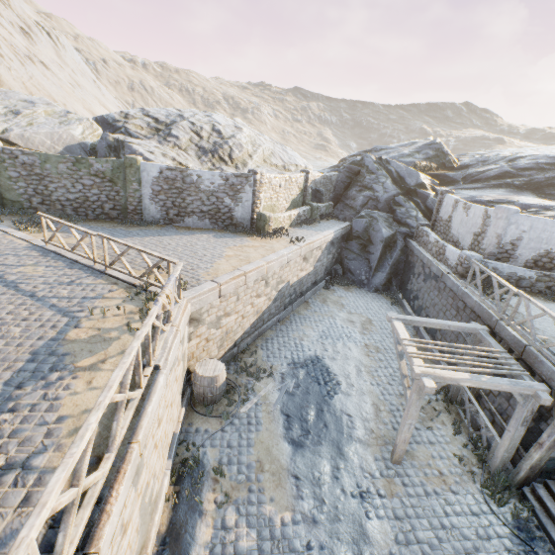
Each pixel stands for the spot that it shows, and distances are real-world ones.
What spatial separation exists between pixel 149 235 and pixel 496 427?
15.0 metres

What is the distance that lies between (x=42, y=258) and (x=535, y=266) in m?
19.1

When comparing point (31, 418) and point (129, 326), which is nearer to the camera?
point (31, 418)

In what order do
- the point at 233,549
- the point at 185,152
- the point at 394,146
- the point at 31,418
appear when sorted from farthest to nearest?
the point at 394,146
the point at 185,152
the point at 233,549
the point at 31,418

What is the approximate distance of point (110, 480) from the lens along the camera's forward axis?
14.5 feet

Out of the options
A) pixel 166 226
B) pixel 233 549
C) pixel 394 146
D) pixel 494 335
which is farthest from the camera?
pixel 394 146

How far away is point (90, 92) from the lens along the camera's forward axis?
62.2 m

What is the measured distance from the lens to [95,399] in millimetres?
5695

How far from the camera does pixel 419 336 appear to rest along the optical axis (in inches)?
589

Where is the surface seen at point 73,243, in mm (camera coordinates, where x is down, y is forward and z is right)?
(-1339, 12803, -8033)

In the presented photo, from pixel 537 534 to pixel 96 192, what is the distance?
66.3 ft

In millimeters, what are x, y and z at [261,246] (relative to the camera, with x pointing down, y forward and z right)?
(-1460, 14986, -732)

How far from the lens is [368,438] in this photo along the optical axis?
9.40 m

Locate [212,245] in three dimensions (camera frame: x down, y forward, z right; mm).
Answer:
(-1436, 14364, -2924)

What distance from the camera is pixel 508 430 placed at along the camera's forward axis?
810 centimetres

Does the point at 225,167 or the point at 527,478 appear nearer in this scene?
the point at 527,478

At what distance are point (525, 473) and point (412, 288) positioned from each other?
10.7 meters

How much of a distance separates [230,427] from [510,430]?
756 centimetres

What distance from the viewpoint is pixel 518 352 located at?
9052mm

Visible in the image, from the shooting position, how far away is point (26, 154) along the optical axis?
15104 mm

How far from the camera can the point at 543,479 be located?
8.03 m

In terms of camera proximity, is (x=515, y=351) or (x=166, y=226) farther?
(x=166, y=226)

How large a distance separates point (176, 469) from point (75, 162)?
14.5 meters
